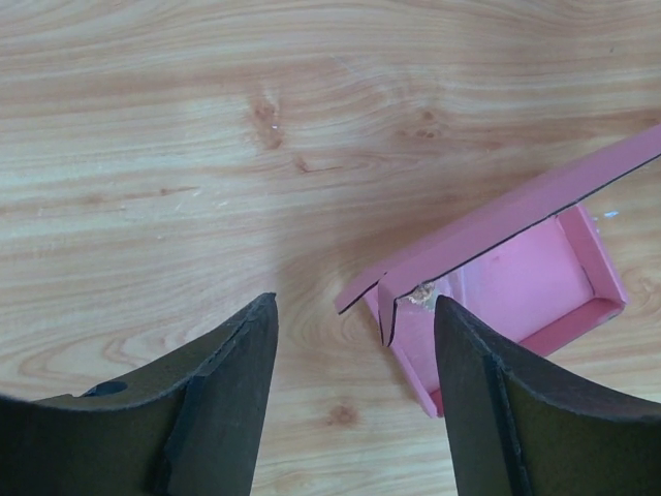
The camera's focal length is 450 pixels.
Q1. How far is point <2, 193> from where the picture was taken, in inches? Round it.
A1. Somewhere near 10 inches.

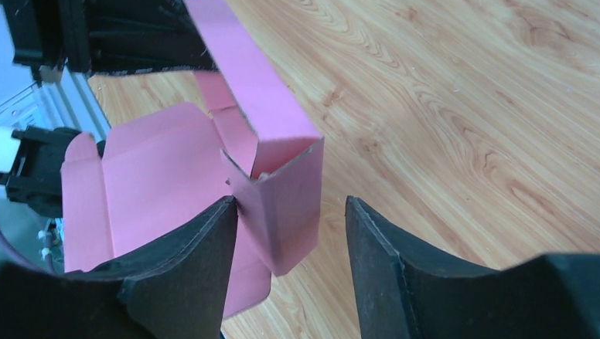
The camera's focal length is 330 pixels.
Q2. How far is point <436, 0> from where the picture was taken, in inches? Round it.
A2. Somewhere near 19 inches.

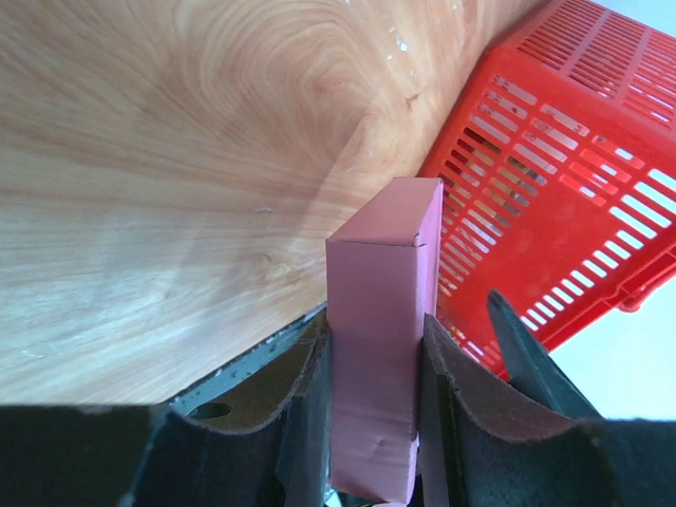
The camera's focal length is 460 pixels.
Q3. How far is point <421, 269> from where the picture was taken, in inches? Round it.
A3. Somewhere near 4 inches.

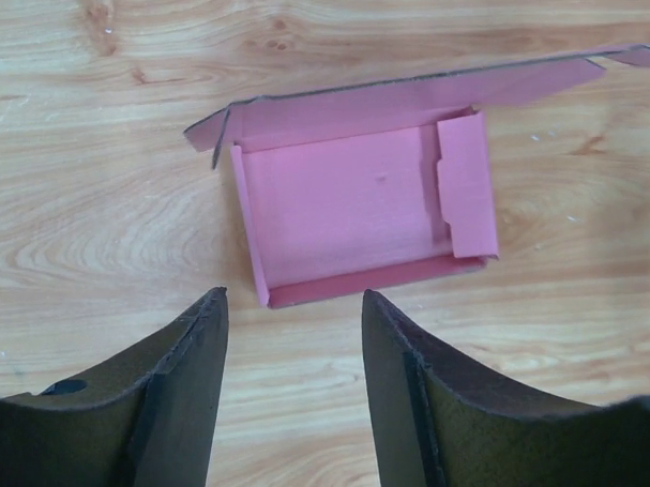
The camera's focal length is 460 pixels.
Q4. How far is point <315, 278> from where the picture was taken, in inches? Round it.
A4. Somewhere near 10 inches.

